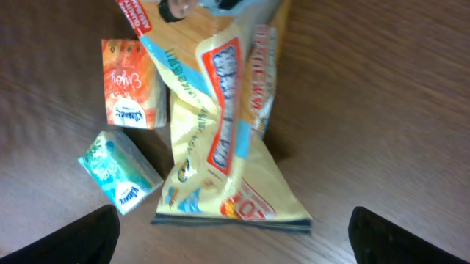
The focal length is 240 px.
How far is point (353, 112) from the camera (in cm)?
18.6
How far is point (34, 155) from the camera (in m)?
0.30
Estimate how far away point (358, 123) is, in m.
0.19
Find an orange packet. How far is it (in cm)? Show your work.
Location: (134, 85)
Opposite edges: (132, 40), (137, 128)
Apparent size = sqrt((137 - 132)^2 + (128 - 40)^2) = 88 px
Physical size: about 7.4 cm
Distance = focal length * physical size / apparent size = 240 * 7.4 / 88 = 20.2 cm
